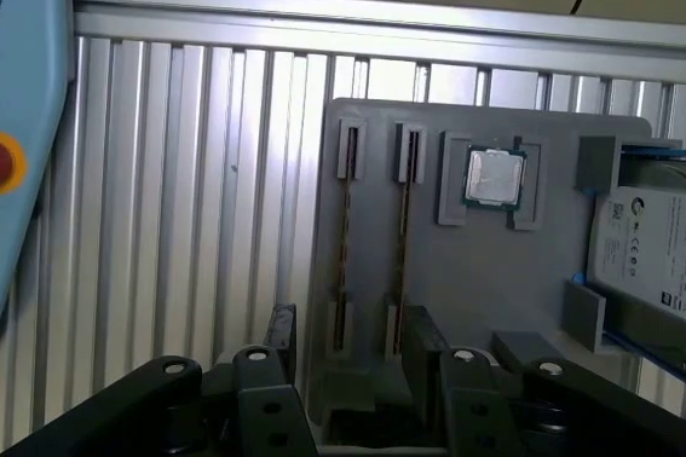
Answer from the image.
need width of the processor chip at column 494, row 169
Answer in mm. Looks like 34mm.
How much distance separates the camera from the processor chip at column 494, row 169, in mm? The depth is 289mm.
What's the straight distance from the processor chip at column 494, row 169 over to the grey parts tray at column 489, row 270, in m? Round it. 0.07m or so.
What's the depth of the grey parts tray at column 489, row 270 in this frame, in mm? I'd estimate 305mm.
